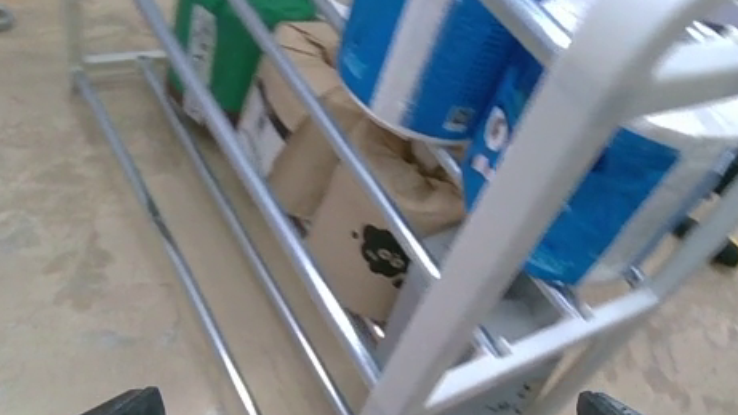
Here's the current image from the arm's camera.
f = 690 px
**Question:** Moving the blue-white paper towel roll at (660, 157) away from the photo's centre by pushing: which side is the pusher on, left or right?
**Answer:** left

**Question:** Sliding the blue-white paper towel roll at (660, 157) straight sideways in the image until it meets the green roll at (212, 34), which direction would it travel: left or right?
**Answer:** left

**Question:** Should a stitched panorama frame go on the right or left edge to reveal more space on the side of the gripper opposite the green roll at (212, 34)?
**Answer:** right

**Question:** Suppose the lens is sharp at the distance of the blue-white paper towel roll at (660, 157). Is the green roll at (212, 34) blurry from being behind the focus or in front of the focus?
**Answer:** behind the focus

